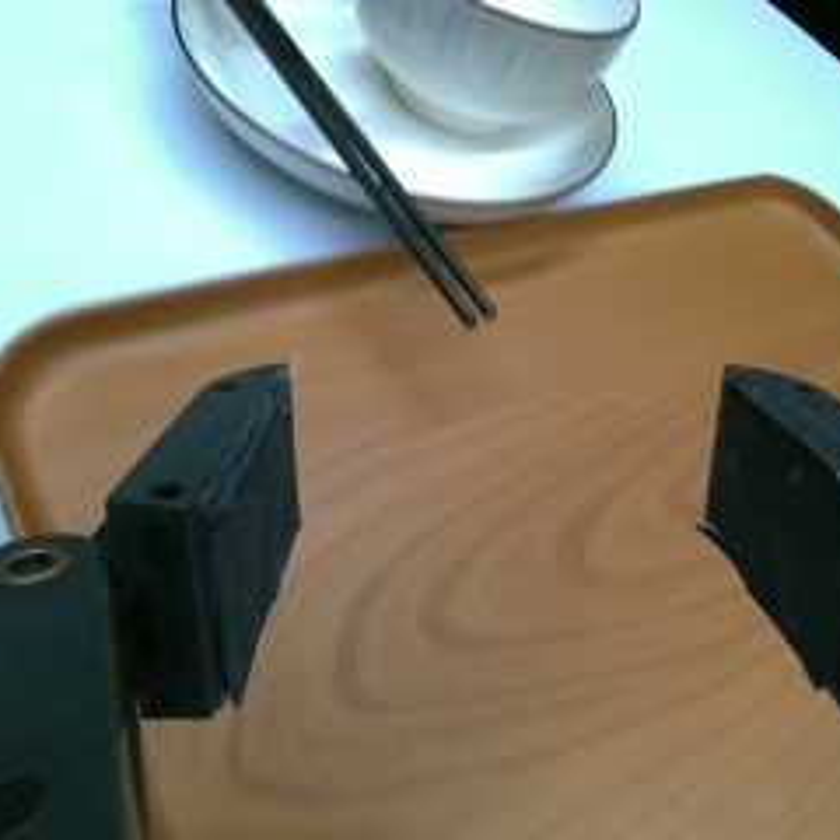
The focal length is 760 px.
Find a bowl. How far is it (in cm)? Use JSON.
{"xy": [498, 61], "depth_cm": 26.9}
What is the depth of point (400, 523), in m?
0.212
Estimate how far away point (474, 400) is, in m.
0.245
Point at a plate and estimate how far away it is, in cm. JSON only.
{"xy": [481, 180], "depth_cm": 31.1}
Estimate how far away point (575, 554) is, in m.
0.224
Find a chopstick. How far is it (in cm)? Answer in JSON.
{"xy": [446, 271], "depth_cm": 23.3}
